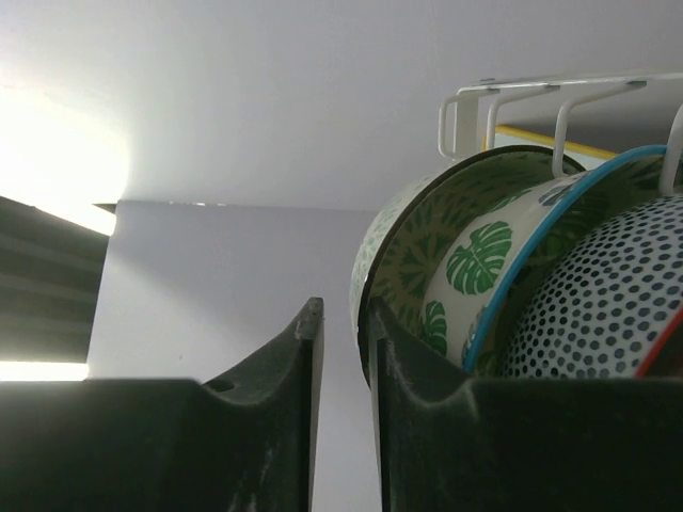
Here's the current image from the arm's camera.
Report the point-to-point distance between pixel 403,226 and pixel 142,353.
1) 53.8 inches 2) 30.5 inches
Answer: 2) 30.5 inches
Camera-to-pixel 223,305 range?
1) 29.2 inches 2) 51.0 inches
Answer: 1) 29.2 inches
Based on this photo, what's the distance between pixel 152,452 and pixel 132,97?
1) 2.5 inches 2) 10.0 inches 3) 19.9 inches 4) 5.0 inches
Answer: 3) 19.9 inches
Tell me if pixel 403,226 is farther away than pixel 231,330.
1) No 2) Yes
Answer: 1) No
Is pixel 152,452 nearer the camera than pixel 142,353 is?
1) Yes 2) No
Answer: 1) Yes
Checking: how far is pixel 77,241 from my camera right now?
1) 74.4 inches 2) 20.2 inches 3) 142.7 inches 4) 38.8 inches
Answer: 1) 74.4 inches
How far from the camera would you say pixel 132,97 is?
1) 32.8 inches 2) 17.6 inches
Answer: 2) 17.6 inches
